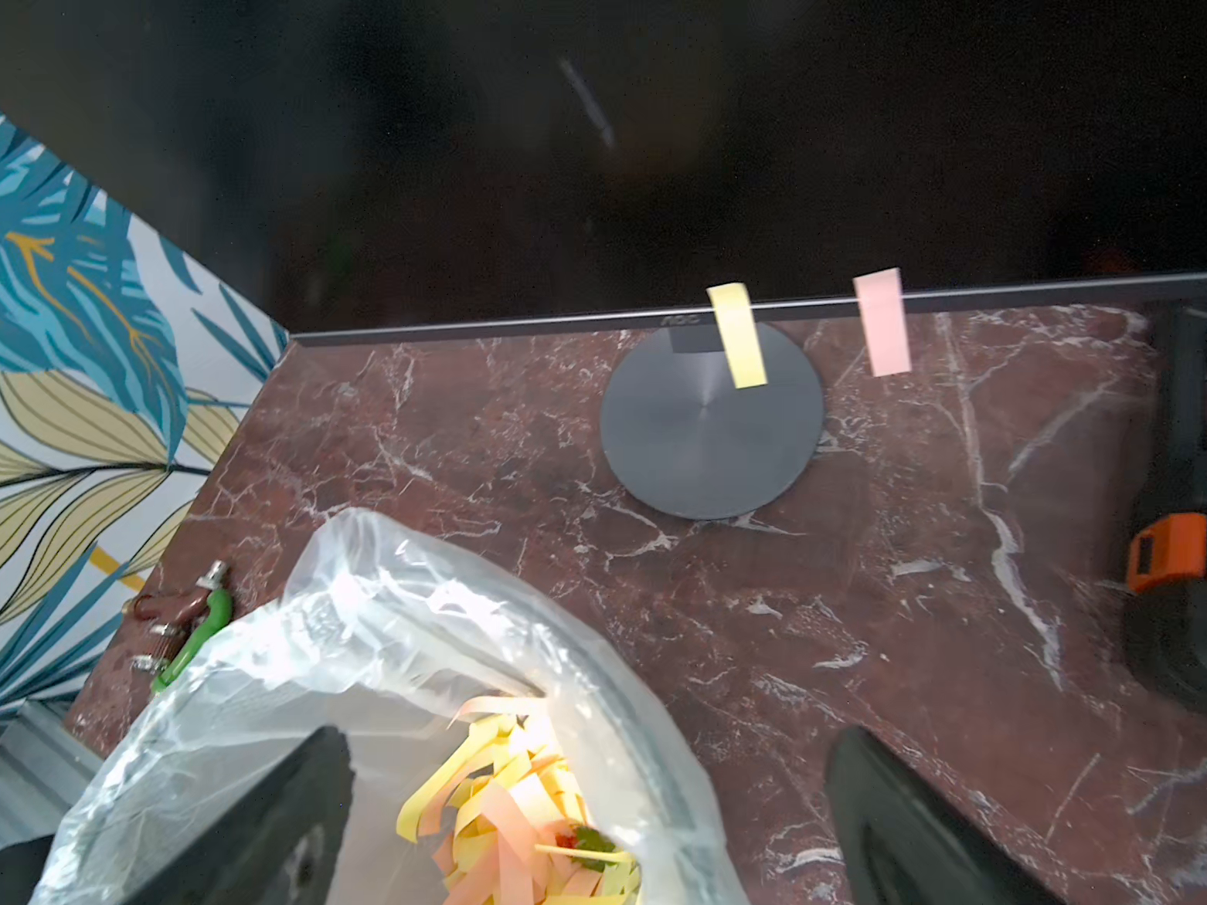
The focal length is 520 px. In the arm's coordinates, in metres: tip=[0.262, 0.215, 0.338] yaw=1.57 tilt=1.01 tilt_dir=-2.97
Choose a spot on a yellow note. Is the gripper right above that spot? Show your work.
Yellow note: at (736, 337)
Going straight down, the gripper lands at: (644, 761)
Gap right in the picture ≈ 0.050 m
Gap up in the picture ≈ 0.214 m
Picture right, in the arm's axes = (cos(yaw), sin(yaw)) = (cos(1.57), sin(1.57)) = (0.001, 1.000)
Picture up, in the arm's axes = (-sin(yaw), cos(yaw)) = (-1.000, 0.001)
Move = gap right * picture right + gap up * picture up = 0.050 * (0.001, 1.000) + 0.214 * (-1.000, 0.001) = (-0.214, 0.050) m
Target = tip + move = (0.262, 0.215) + (-0.214, 0.050) = (0.048, 0.265) m
Length of the move = sqrt((-0.214)^2 + 0.050^2) = 0.220 m
Lined up (within 0.02 m)? 0.220 >= 0.02, so no
